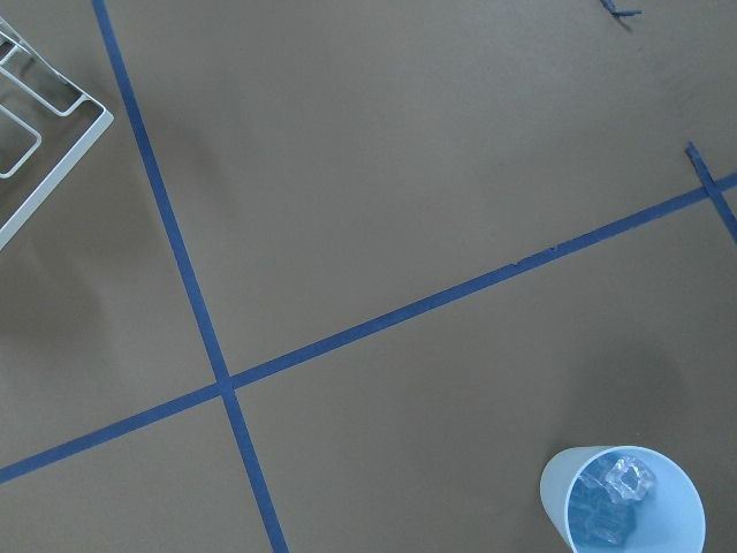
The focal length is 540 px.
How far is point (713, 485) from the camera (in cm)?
37.1
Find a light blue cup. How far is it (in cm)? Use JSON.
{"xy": [671, 523], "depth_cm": 31.3}
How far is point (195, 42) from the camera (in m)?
0.450
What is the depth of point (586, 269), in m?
0.403
